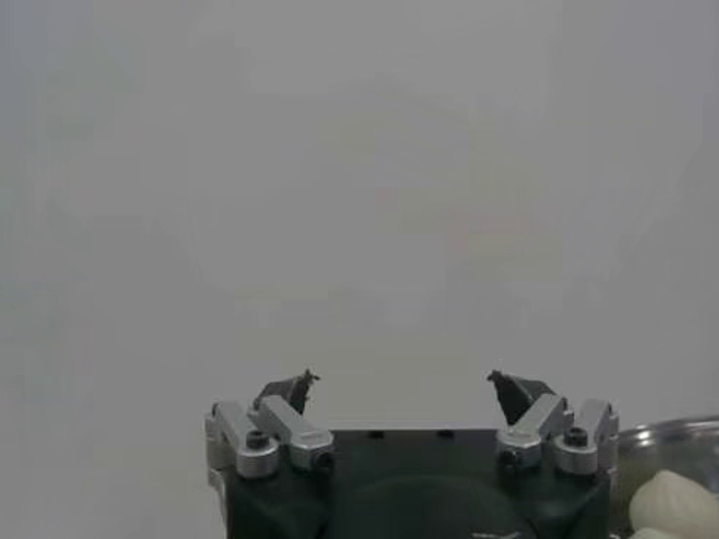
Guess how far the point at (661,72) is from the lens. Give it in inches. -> 24.7 in or so.
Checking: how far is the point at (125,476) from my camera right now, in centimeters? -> 68.7 cm.
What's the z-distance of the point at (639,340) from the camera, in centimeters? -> The depth is 62.0 cm.
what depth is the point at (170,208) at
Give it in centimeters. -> I'd say 67.1 cm.
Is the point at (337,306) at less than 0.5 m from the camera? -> nope
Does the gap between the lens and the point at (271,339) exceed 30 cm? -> yep
